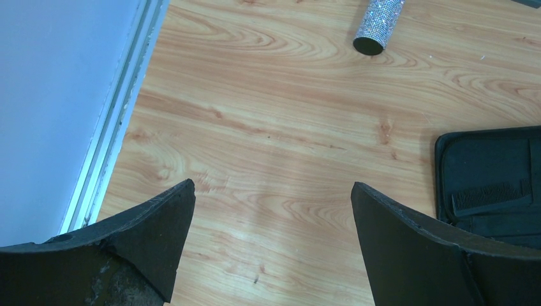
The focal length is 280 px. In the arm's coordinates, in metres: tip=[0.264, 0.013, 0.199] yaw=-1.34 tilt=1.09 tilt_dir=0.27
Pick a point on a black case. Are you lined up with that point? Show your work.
Black case: at (487, 159)
Spot straight below the gripper: (283, 200)
Error right in the picture ≈ 0.230 m
Error up in the picture ≈ 0.047 m
Picture right, in the arm's axes = (cos(yaw), sin(yaw)) = (cos(-1.34), sin(-1.34)) = (0.229, -0.973)
Picture up, in the arm's axes = (-sin(yaw), cos(yaw)) = (0.973, 0.229)
Move = error right × picture right + error up × picture up = 0.230 × (0.229, -0.973) + 0.047 × (0.973, 0.229) = (0.098, -0.213) m
New position = tip + move = (0.264, 0.013) + (0.098, -0.213) = (0.362, -0.200) m
Length of the move = √(0.098² + (-0.213)²) = 0.234 m
Lined up (within 0.02 m)? 0.234 ≥ 0.02, so no
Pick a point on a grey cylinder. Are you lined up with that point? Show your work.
Grey cylinder: at (376, 35)
Spot straight below the gripper: (283, 200)
Error right in the picture ≈ 0.108 m
Error up in the picture ≈ 0.190 m
Picture right, in the arm's axes = (cos(yaw), sin(yaw)) = (cos(-1.34), sin(-1.34)) = (0.229, -0.973)
Picture up, in the arm's axes = (-sin(yaw), cos(yaw)) = (0.973, 0.229)
Move = error right × picture right + error up × picture up = 0.108 × (0.229, -0.973) + 0.190 × (0.973, 0.229) = (0.210, -0.062) m
New position = tip + move = (0.264, 0.013) + (0.210, -0.062) = (0.474, -0.049) m
Length of the move = √(0.210² + (-0.062)²) = 0.219 m
Lined up (within 0.02 m)? 0.219 ≥ 0.02, so no
